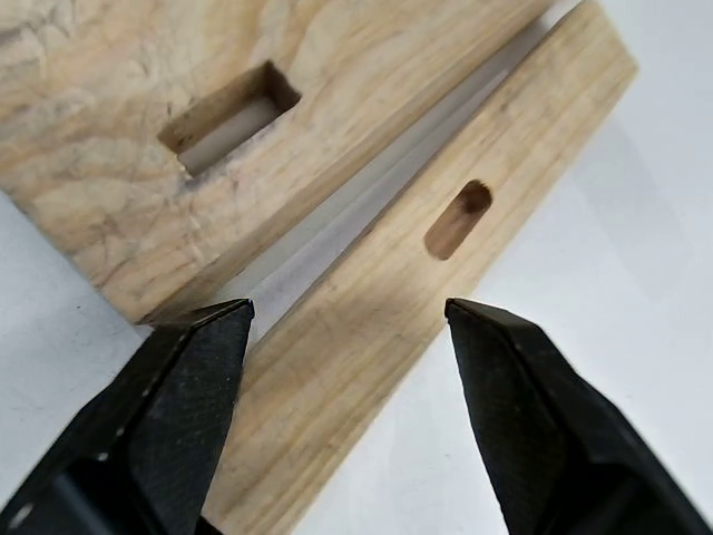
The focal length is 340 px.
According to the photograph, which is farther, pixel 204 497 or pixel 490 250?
pixel 490 250

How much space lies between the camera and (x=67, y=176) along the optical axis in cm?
7.1

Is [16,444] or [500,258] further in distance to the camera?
[500,258]

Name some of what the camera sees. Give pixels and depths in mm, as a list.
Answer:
- leg [445, 251]: 112 mm

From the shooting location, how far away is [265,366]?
92mm

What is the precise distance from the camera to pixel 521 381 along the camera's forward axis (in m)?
0.06

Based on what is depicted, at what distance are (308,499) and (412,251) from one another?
7.6 cm

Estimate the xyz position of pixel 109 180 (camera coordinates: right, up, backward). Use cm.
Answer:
(-5.3, 2.4, -7.4)

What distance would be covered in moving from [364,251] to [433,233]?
0.03 meters

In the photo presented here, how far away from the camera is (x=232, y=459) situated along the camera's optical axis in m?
0.09

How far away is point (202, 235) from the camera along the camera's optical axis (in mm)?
81

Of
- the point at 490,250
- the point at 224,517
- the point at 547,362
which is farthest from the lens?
the point at 490,250

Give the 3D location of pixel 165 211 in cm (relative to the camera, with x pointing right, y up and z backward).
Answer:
(-4.3, 1.8, -7.8)

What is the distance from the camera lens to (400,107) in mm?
105

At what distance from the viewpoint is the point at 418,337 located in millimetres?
104

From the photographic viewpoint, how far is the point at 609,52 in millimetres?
137

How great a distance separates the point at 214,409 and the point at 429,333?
6.4 cm

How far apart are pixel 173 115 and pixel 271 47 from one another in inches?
1.23
